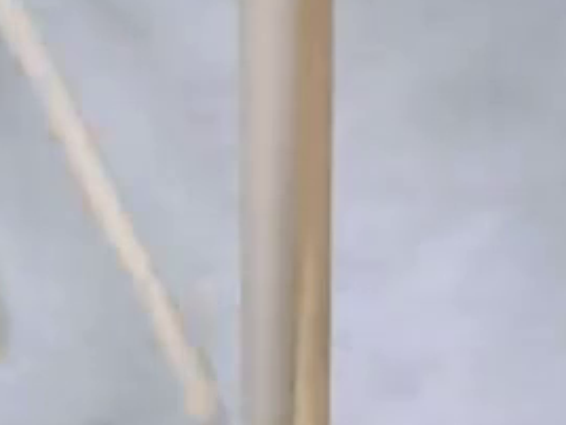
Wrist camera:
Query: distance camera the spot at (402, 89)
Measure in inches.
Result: 7.1 in.
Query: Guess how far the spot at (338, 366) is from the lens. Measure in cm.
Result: 20.1 cm.
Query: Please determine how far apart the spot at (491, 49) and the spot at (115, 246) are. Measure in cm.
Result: 8.3 cm.
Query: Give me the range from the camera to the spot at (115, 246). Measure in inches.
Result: 7.8 in.
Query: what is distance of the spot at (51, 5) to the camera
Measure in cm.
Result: 18.1 cm.
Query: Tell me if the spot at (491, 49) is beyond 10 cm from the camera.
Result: Yep.
